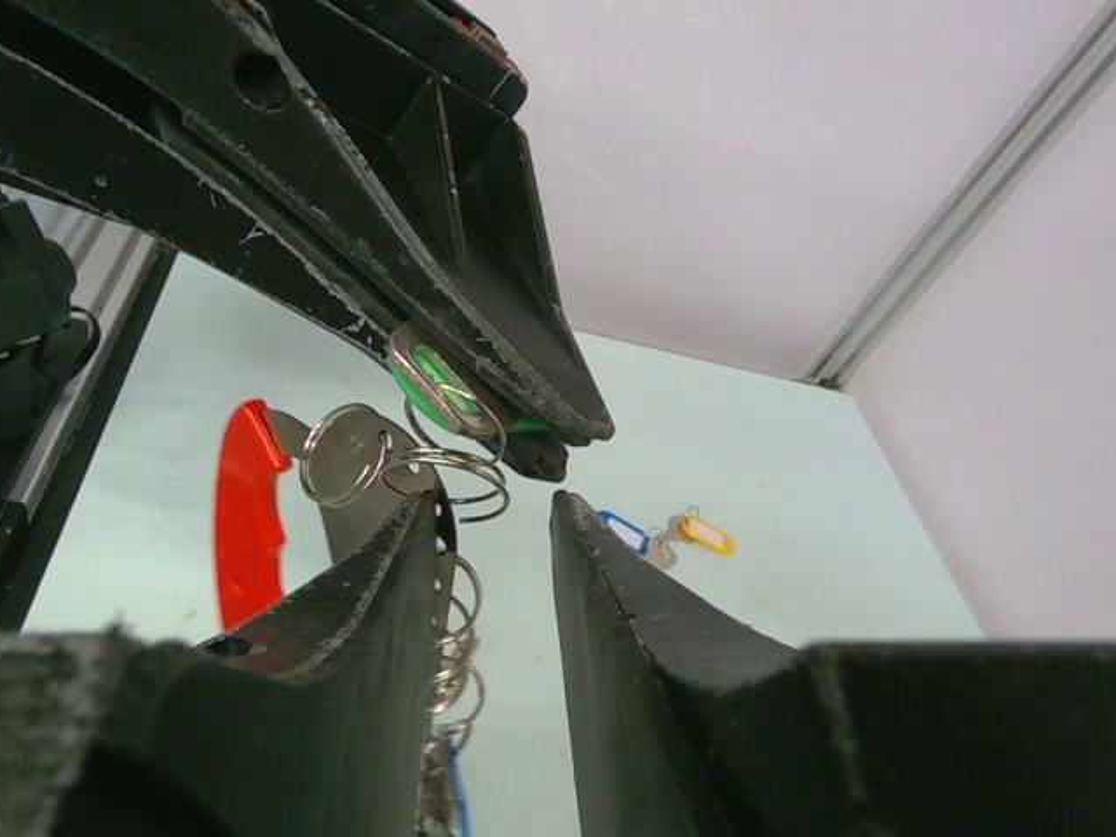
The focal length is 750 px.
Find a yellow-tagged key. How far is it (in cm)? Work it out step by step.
Pixel: (703, 532)
Opposite edges: (682, 517), (730, 554)
Apparent size = sqrt((730 - 682)^2 + (554 - 517)^2) = 61 px
Physical size ≈ 4.7 cm
Distance from the camera = focal length * physical size / apparent size = 750 * 4.7 / 61 = 57.8 cm
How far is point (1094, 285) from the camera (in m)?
0.595
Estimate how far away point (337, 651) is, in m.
0.072
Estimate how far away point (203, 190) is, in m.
0.127
